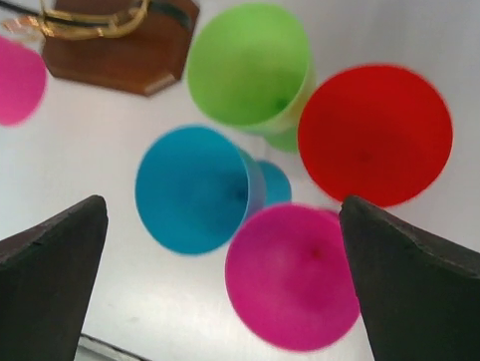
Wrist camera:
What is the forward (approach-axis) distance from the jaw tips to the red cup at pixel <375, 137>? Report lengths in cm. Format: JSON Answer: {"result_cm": 7.9}
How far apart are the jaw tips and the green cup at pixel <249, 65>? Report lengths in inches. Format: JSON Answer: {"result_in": 7.5}
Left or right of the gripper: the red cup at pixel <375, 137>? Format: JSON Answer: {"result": "right"}
